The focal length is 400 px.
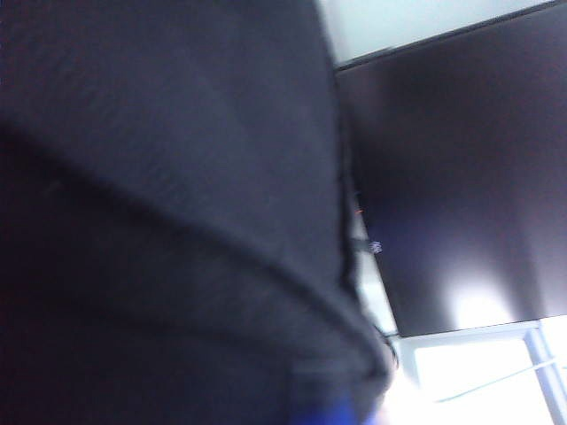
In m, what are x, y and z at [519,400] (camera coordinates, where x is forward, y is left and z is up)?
(0.808, -0.458, -0.375)

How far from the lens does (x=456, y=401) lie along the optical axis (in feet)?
2.766

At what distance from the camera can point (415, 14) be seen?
1.401ft

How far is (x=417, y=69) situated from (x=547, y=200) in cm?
24.8

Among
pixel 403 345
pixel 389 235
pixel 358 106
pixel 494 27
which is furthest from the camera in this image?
pixel 403 345

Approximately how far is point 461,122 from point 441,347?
662mm

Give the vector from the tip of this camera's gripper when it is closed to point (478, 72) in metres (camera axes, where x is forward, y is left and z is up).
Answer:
(0.292, -0.189, 0.173)

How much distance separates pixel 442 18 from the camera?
1.396 feet

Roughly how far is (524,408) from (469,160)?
617mm

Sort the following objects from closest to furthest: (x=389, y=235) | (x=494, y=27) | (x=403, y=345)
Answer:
(x=494, y=27) → (x=389, y=235) → (x=403, y=345)

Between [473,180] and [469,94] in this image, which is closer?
[469,94]

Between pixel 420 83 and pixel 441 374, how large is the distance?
0.714 meters

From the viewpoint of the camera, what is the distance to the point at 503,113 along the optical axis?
415 mm

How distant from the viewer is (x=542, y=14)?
0.346 meters

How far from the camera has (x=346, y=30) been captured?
0.442 m

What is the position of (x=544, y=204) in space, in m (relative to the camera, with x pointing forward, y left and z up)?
(0.495, -0.310, 0.012)

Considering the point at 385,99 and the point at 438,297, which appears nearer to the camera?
the point at 385,99

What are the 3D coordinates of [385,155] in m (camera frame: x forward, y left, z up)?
(0.465, -0.110, 0.067)

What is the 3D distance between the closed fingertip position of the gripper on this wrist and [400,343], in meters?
0.939

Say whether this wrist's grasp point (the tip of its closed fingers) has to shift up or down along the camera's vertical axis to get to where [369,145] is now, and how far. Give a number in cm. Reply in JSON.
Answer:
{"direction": "up", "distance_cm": 11.5}

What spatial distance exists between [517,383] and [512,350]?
0.072 m

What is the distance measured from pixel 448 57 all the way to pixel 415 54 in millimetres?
31

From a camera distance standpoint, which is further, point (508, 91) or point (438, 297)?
point (438, 297)

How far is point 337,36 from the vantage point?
444mm

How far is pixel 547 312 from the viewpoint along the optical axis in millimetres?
658

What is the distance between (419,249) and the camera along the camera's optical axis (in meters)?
0.574
